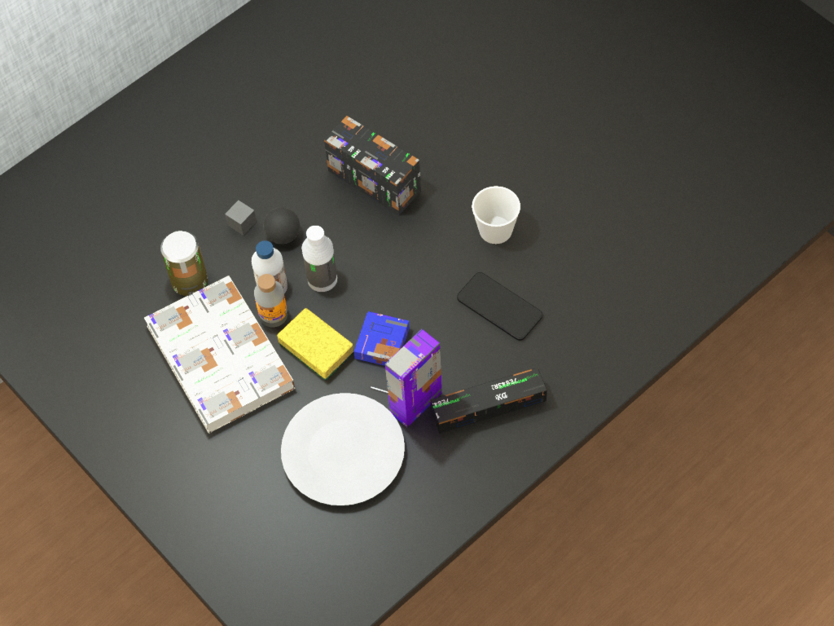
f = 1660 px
> depth from camera for pixel x=690, y=414
(in meters) Round it.
3.5 m
> Checking: how far is the box at x=380, y=338 from my camera right now (meters)? Round it.
2.9 m
> Need depth of the phone at x=499, y=306 from the camera. (in meters) Round it.
2.9 m
> Depth reading at the cup at x=496, y=213 (meters)? Round it.
3.0 m
> what depth is pixel x=283, y=285 at
(in meters) Round it.
3.0 m
> camera to the bottle at x=319, y=260 distance pls
(in meters) Round it.
2.9 m
> Could you check if pixel x=148, y=82 is closer to the camera than 5 m?
yes
